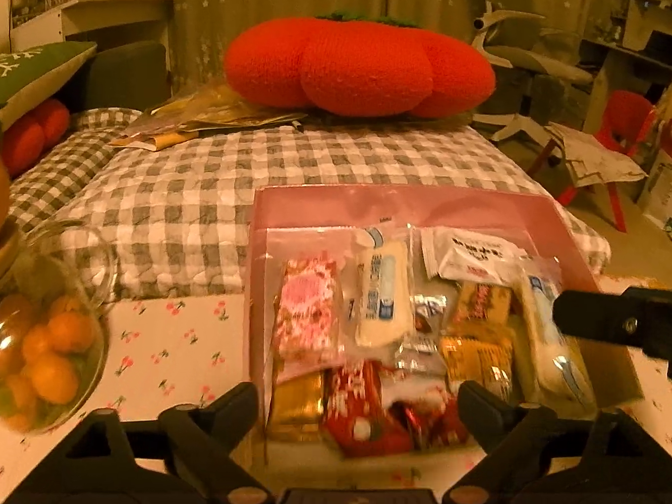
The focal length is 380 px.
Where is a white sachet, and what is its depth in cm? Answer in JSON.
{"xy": [477, 255], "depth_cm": 26.8}
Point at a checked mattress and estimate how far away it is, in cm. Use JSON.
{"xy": [210, 184], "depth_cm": 30.1}
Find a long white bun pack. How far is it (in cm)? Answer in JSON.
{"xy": [381, 300], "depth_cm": 23.0}
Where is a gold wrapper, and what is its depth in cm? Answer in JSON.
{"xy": [298, 406], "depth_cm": 20.8}
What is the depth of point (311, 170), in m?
0.33
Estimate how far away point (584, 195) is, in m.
1.29
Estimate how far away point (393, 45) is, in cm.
33.4
